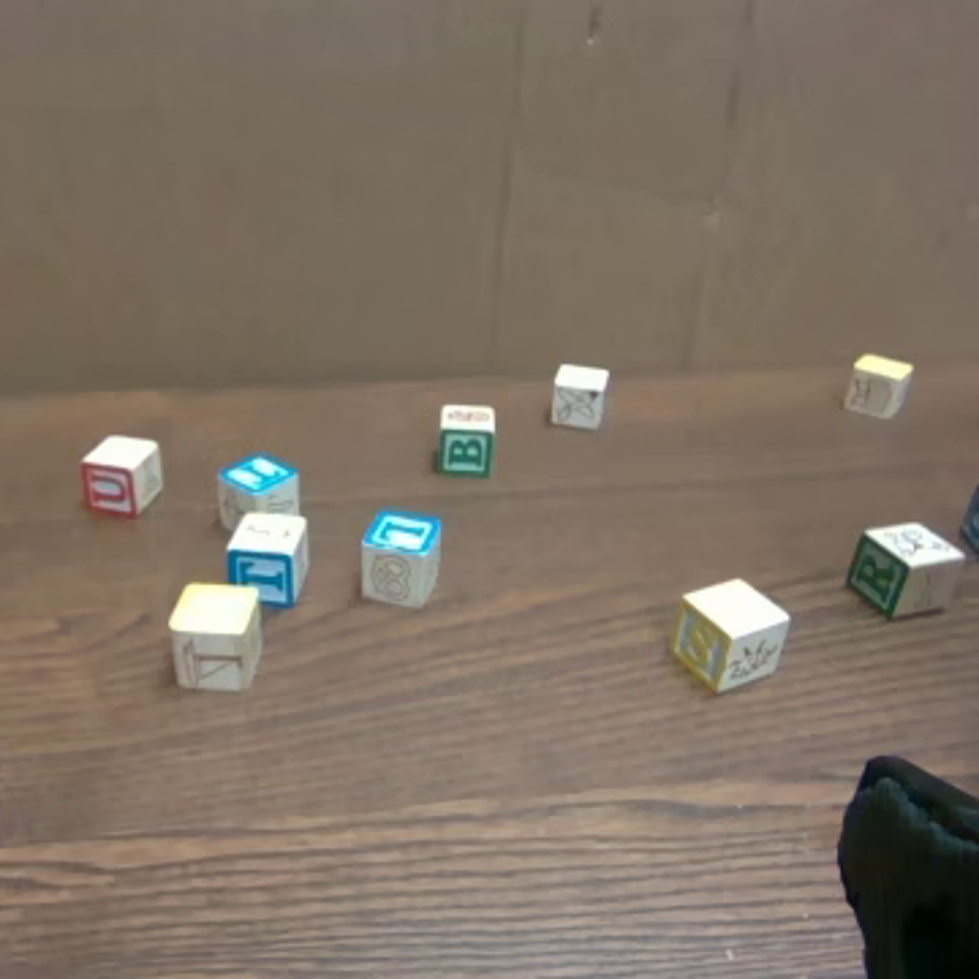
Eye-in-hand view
The correct sideways move for the gripper to line up with the whitish printed cube @ 730,637 is to the right.
direction to move the tree-printed cube @ 904,575 to reach the whitish printed cube @ 730,637, left or right: left
